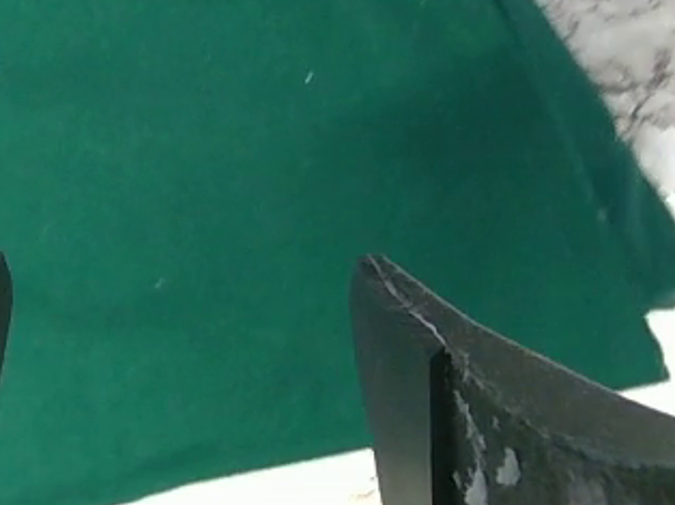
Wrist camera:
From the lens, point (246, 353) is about 31.4 cm away.
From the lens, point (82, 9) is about 28.5 cm away.
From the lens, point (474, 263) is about 27.3 cm away.
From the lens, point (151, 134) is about 29.2 cm away.
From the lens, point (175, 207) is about 29.9 cm away.
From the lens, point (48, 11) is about 28.9 cm away.
